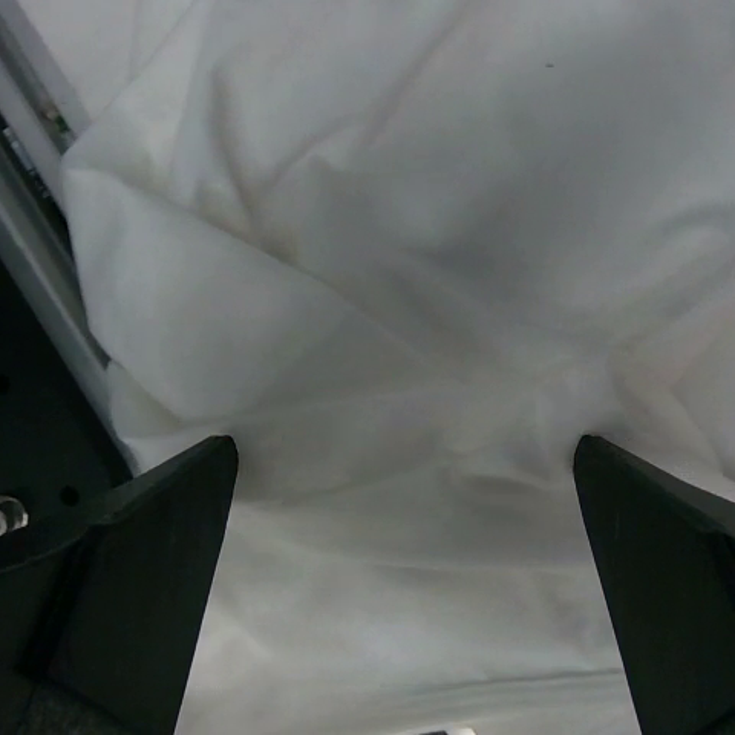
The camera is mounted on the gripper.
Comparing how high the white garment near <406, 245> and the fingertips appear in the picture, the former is higher.
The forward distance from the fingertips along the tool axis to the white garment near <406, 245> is 63 millimeters.
